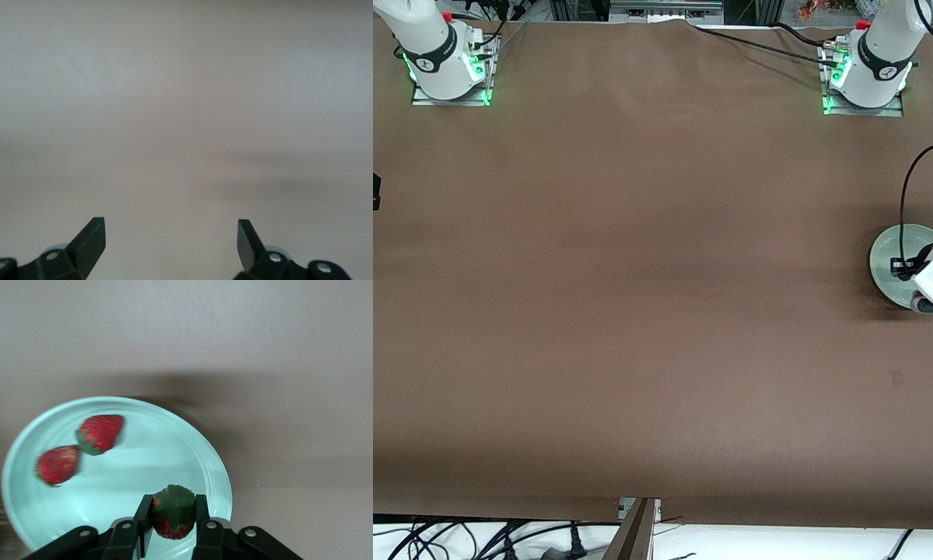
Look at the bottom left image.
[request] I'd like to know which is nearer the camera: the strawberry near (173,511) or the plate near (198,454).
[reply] strawberry
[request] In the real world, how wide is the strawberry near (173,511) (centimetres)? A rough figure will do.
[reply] 3
